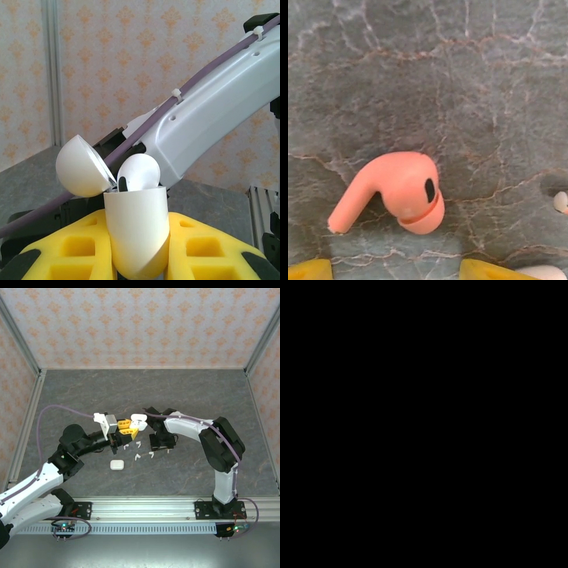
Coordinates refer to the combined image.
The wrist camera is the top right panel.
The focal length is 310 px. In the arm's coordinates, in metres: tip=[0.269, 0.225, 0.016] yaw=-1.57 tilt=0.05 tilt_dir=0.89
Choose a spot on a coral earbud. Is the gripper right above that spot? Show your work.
Coral earbud: at (395, 191)
Spot straight below the gripper: (396, 268)
Gap right in the picture ≈ 0.000 m
Gap up in the picture ≈ 0.036 m
Picture right, in the arm's axes = (cos(yaw), sin(yaw)) = (cos(-1.57), sin(-1.57)) = (0.001, -1.000)
Picture up, in the arm's axes = (-sin(yaw), cos(yaw)) = (1.000, 0.001)
Move = gap right × picture right + gap up × picture up = 0.000 × (0.001, -1.000) + 0.036 × (1.000, 0.001) = (0.036, 0.000) m
Goal = tip + move = (0.269, 0.225) + (0.036, 0.000) = (0.305, 0.225) m
Distance to move = √(0.036² + 0.000²) = 0.036 m
Lined up (within 0.02 m)? 0.036 ≥ 0.02, so no
